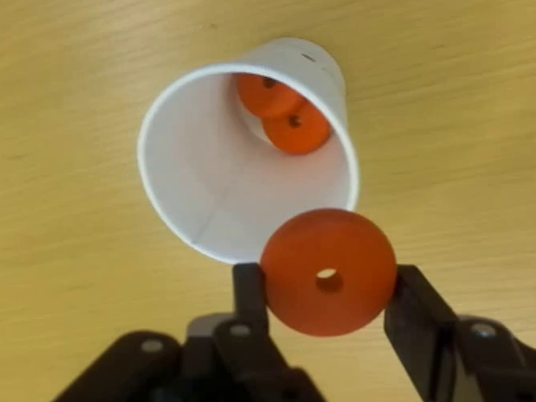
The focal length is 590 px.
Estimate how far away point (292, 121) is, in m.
0.32
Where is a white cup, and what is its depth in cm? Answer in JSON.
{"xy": [202, 162], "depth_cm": 28.5}
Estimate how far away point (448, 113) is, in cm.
30.7
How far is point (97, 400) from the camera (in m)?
0.10
